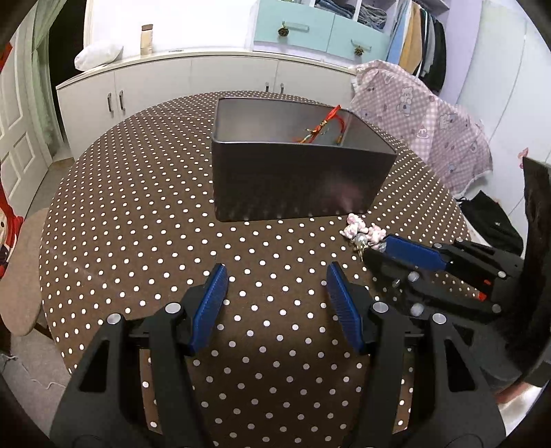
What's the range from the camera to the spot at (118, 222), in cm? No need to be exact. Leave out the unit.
14
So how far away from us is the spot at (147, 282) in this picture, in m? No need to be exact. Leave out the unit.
0.11
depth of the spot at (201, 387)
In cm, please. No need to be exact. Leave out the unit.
8
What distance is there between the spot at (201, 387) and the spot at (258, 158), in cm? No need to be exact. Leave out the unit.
14
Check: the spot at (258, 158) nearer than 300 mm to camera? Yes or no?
Yes
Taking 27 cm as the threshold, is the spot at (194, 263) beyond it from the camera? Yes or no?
No
